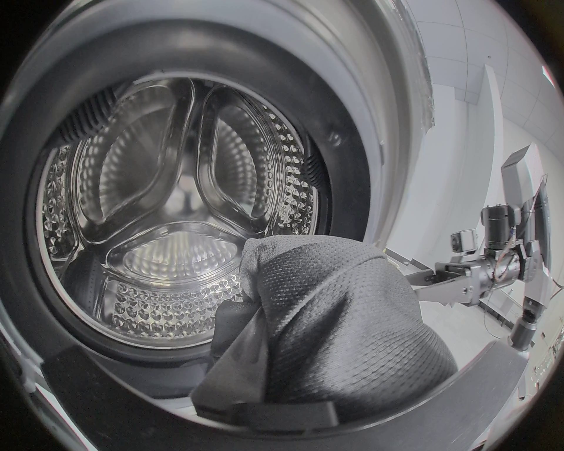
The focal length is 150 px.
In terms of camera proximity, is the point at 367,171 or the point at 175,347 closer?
the point at 367,171

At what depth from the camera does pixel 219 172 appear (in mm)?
314

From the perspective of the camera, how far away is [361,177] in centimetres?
10.2

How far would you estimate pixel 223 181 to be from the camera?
328 mm

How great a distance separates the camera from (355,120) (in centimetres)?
6.4

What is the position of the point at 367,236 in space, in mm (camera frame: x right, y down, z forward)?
(89, 12, 145)

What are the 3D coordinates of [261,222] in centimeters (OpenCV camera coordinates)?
(-5.9, -0.8, 43.7)

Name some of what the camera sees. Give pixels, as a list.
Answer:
- dark grey garment [346,316]

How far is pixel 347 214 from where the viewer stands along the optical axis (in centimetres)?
14.3

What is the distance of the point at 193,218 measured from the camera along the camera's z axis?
1.052ft

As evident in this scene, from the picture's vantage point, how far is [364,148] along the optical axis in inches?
3.08

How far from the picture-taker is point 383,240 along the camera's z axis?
0.210m

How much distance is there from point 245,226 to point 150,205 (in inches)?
9.25

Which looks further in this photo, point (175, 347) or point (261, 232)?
point (261, 232)

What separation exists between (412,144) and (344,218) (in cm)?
12.8

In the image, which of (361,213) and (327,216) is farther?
(327,216)

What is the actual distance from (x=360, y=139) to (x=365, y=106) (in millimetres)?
22
